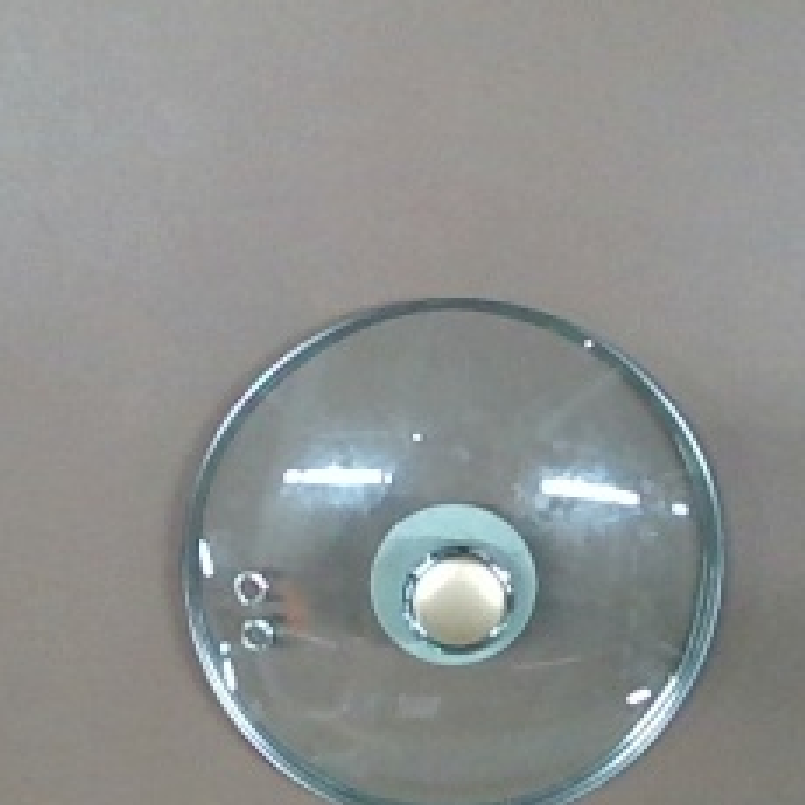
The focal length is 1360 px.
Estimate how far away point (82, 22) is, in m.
0.60
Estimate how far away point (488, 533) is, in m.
0.59
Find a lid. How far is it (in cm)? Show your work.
Pixel: (456, 526)
Opposite edges: (187, 561), (722, 561)
Size in pixels = 722 - 187 = 535 px
Actual size: about 24.2 cm
Distance from the camera = focal length * actual size / size in pixels = 1360 * 24.2 / 535 = 61.5 cm
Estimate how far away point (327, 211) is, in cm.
60.5
